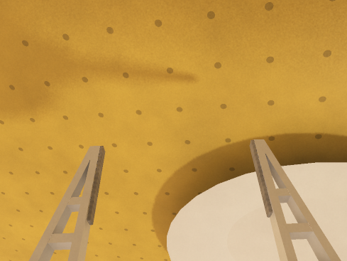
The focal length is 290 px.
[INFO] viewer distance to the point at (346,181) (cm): 16.1
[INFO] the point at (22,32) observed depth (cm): 15.3
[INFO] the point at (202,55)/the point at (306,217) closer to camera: point at (306,217)
